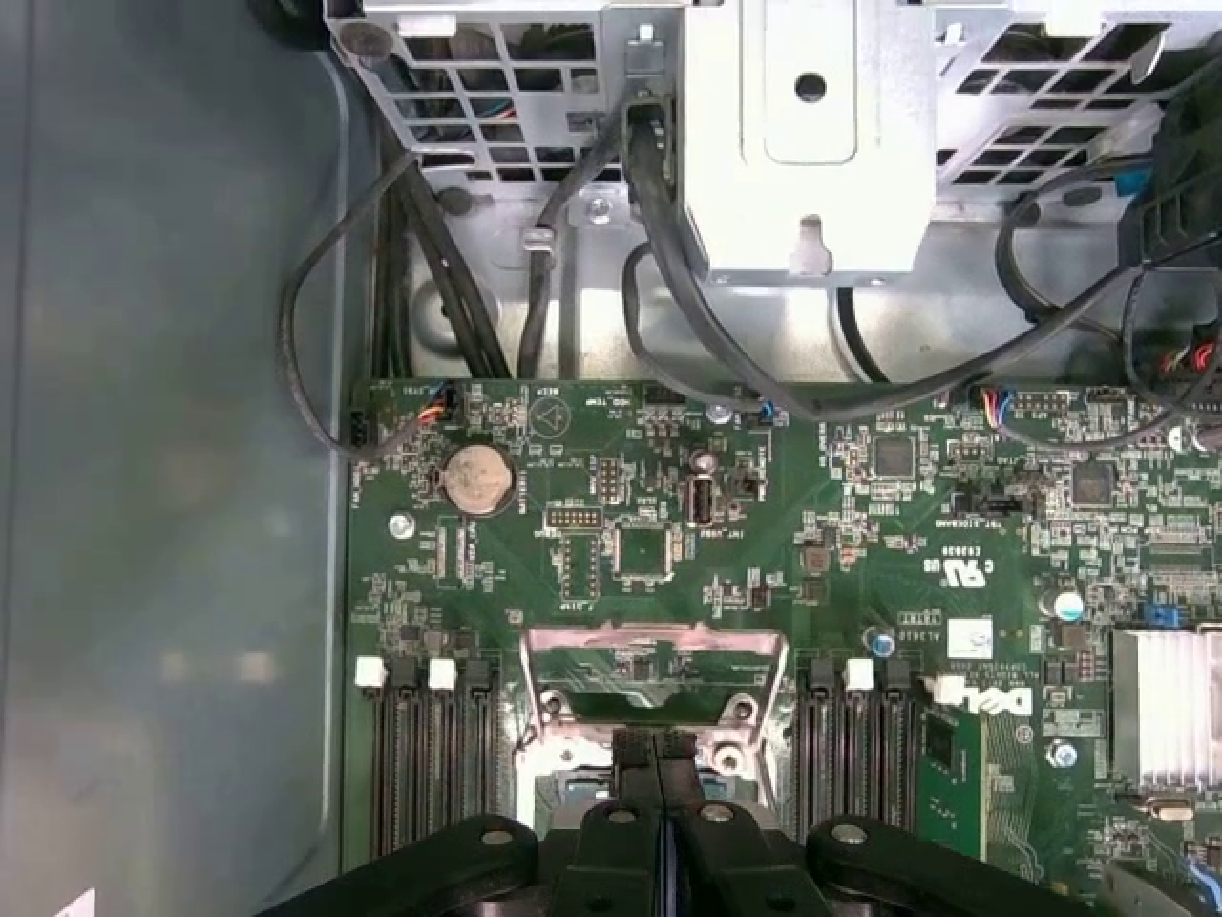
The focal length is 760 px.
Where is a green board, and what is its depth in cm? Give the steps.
Pixel: (569, 507)
Edges: (349, 619), (1108, 649)
Span in the image = √((1108 - 349)² + (649 - 619)²) = 760 px
Real span ≈ 22.4 cm
Distance from the camera = focal length · real span / span in the image = 760 · 22.4 / 760 = 22.4 cm
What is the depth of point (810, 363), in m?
0.24
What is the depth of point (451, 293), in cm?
23.7
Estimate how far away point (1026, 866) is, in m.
0.22
